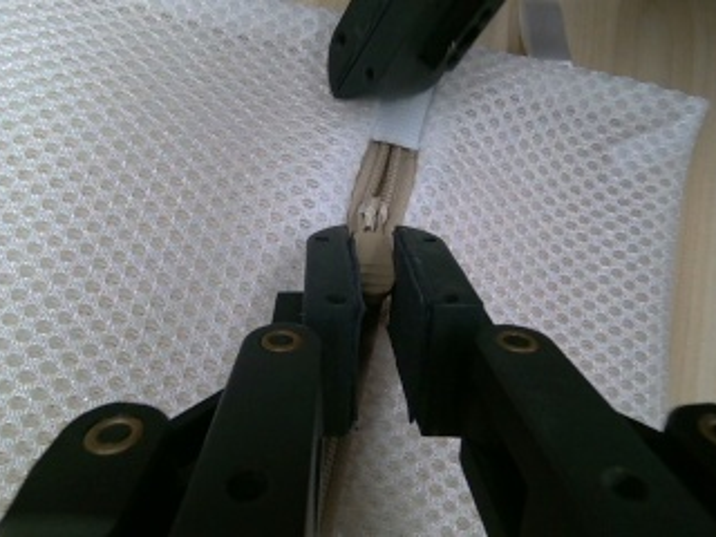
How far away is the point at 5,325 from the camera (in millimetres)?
101

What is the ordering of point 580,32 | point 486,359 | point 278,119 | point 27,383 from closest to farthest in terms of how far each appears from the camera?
point 486,359 < point 27,383 < point 278,119 < point 580,32

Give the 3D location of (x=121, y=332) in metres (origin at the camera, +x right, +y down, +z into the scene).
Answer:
(-0.052, 0.014, 0.104)

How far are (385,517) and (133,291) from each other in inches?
2.95

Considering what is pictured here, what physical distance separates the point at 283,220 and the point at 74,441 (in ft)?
0.240

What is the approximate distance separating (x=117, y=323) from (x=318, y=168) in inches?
2.34

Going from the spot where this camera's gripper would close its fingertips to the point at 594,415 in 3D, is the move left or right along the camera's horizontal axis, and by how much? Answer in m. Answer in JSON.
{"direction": "right", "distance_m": 0.021}

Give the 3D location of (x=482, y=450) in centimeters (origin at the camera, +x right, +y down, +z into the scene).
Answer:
(1.8, 2.6, 7.1)

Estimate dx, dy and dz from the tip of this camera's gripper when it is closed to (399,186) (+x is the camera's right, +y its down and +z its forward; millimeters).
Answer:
(5, -23, 12)

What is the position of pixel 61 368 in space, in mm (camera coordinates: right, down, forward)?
(-64, 21, 101)

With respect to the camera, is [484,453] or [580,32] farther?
[580,32]

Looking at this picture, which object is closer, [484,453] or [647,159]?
[484,453]

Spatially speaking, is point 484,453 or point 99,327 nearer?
point 484,453

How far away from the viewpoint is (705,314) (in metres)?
0.133

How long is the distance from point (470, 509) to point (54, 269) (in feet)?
0.353

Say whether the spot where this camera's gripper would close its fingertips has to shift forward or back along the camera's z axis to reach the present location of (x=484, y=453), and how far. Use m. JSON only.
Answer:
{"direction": "back", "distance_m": 0.042}

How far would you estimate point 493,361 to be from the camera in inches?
2.50

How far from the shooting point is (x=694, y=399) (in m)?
0.126

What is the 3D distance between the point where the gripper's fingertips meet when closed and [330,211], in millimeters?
21

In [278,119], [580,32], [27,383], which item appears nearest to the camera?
[27,383]

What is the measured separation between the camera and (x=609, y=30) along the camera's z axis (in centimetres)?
15.3

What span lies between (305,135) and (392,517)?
0.093 metres

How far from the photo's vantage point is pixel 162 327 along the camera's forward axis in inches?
4.18

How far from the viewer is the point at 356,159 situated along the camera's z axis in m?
0.124

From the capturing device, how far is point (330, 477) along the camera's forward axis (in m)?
0.104

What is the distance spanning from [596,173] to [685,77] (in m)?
0.053

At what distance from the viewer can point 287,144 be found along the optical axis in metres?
0.123
